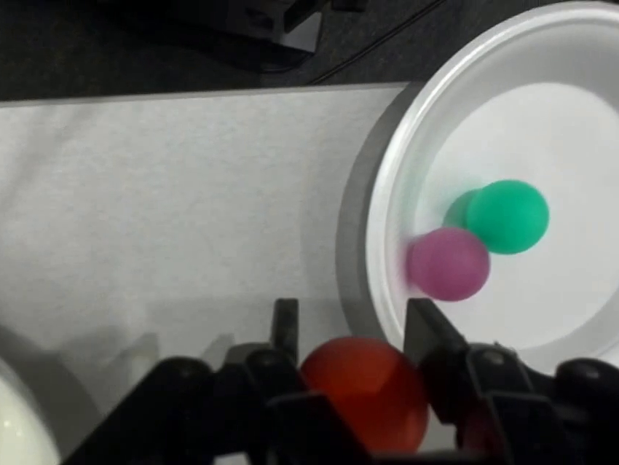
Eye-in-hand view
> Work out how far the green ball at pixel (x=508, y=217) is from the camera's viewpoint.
27 centimeters.
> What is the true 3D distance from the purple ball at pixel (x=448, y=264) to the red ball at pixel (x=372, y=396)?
14 centimeters.
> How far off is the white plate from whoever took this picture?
31 centimeters.
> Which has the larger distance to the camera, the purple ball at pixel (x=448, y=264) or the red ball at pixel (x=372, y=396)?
The purple ball.
